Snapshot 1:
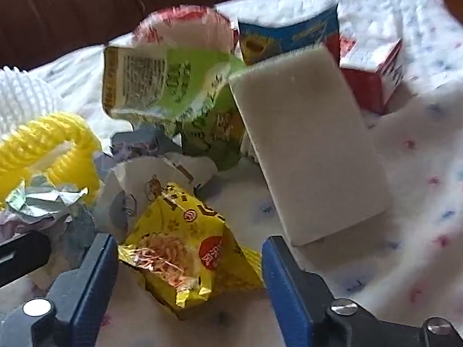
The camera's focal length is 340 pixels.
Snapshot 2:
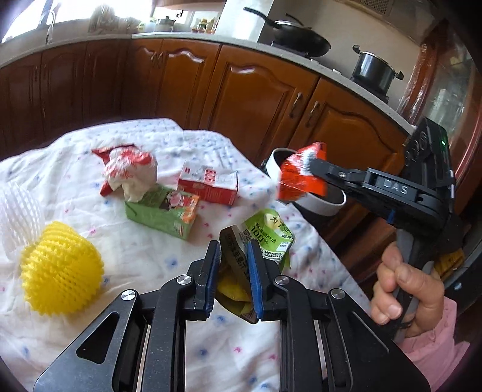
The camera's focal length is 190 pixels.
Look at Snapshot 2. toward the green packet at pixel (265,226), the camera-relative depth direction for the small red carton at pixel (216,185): closer
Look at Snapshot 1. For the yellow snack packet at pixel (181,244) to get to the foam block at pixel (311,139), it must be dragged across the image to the right.
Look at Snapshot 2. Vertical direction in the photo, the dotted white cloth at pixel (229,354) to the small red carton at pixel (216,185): up.
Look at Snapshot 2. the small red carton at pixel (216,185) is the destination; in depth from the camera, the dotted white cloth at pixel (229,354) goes farther
